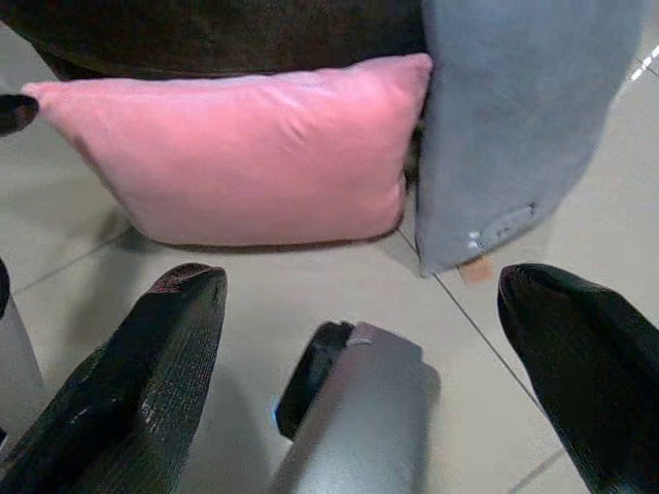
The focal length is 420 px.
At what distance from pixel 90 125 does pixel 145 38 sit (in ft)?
0.330

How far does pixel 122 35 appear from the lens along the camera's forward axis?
16.18 inches

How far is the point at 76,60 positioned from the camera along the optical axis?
477 millimetres

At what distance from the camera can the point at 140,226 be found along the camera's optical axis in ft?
1.738

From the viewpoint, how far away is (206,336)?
8.7cm

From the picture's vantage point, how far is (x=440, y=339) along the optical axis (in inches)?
21.14

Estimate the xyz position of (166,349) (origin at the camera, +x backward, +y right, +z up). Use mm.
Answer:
(-66, -26, -17)

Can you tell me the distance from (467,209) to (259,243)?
26.0 cm

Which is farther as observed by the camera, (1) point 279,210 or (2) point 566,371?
(1) point 279,210

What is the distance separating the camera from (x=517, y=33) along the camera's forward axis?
33.4 cm

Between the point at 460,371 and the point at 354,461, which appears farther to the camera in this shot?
the point at 460,371

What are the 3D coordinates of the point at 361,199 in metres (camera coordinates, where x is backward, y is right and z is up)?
(-0.482, 0.039, 0.051)

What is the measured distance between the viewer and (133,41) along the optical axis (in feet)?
1.363

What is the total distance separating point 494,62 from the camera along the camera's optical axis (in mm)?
354

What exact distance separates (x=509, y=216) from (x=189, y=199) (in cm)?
36.8

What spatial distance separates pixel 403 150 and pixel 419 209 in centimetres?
10.2

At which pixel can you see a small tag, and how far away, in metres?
[477, 270], 0.584 metres

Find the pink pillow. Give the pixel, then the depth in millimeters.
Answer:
(242, 155), 418 millimeters

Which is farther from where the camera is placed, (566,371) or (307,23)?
(307,23)

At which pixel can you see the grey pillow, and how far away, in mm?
(514, 114), 388 mm
